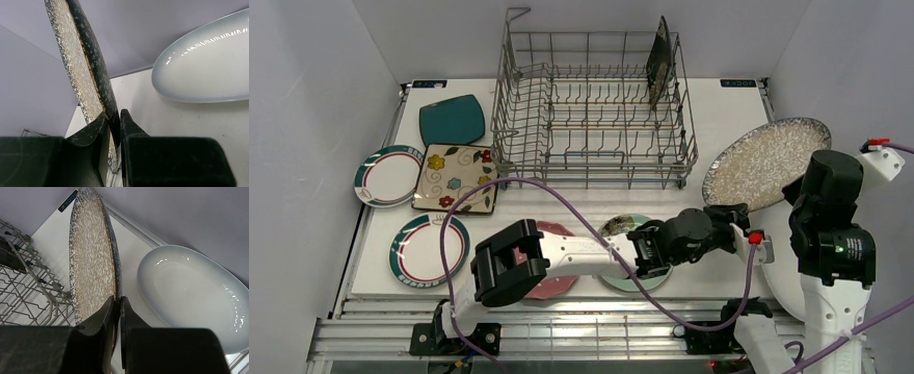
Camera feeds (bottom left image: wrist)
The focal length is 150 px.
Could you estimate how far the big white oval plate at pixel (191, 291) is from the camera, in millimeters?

Depth: 405 millimeters.

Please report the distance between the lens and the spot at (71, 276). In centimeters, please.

Looks like 27.6 centimeters.

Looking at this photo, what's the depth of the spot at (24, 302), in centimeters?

54.5 centimeters or so.

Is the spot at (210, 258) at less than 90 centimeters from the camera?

Yes.

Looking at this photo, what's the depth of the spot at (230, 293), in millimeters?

374 millimeters.

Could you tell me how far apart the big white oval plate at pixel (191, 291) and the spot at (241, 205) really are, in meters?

~0.230 meters

